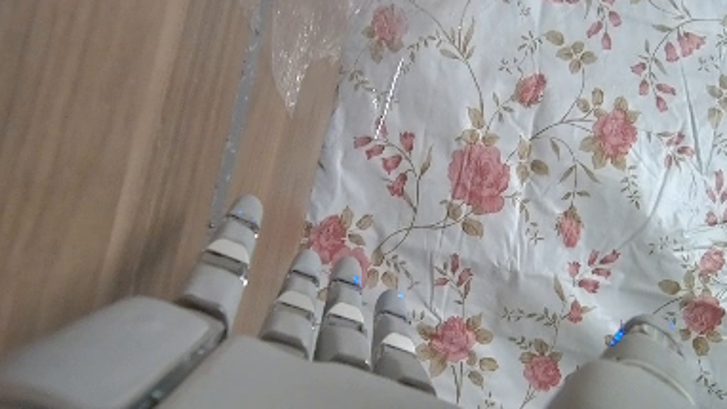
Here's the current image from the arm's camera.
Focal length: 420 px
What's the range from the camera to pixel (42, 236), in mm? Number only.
130
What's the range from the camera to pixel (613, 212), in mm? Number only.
521
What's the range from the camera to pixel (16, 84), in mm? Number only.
115
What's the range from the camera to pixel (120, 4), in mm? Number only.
148
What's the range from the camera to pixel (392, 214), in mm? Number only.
545
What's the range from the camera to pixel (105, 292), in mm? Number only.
162
